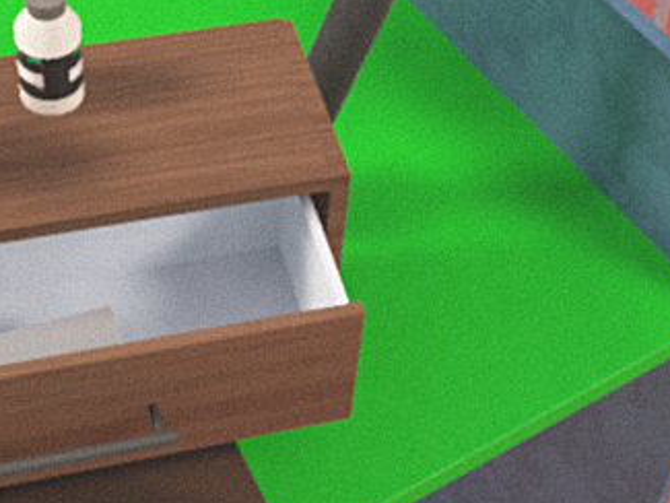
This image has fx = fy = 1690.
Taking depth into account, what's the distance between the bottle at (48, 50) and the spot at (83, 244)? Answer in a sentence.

A string stretched from the bottle at (48, 50) to the spot at (83, 244) would measure 18 cm.

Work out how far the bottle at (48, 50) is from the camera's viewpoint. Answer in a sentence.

The estimated depth of the bottle at (48, 50) from the camera is 126 cm.

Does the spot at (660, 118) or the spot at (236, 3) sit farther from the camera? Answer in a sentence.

Given the spot at (660, 118) and the spot at (236, 3), the farther one from the lens is the spot at (236, 3).

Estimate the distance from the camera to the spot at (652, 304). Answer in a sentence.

The spot at (652, 304) appears at a camera distance of 166 cm.

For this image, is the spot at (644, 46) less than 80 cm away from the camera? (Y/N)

N.

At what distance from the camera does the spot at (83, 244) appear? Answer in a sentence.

Along the camera's viewing axis, the spot at (83, 244) is 137 cm out.

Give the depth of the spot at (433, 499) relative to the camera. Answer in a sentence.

Seen from the camera, the spot at (433, 499) lies at a depth of 242 cm.

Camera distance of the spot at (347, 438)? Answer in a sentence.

The spot at (347, 438) lies at roughly 153 cm from the camera.

